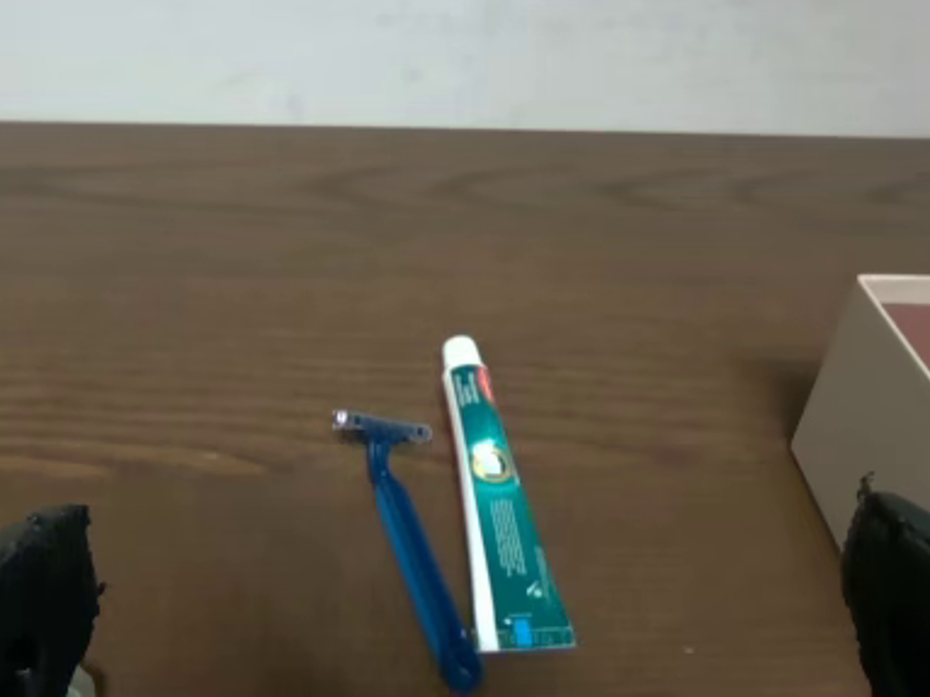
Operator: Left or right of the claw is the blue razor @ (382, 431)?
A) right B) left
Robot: B) left
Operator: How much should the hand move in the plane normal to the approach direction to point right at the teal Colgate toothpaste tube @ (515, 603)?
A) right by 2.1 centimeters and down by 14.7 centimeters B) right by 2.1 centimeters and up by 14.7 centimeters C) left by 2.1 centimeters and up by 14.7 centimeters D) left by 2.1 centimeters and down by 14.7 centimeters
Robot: A) right by 2.1 centimeters and down by 14.7 centimeters
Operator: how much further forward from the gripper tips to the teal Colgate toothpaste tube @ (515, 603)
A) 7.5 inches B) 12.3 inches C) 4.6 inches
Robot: C) 4.6 inches
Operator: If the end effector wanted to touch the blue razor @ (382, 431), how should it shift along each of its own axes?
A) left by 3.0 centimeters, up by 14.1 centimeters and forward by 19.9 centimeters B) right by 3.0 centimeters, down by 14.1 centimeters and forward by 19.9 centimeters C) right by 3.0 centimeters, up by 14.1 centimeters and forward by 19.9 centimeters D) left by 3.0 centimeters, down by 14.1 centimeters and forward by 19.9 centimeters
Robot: D) left by 3.0 centimeters, down by 14.1 centimeters and forward by 19.9 centimeters
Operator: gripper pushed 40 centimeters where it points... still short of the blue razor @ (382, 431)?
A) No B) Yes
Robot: A) No
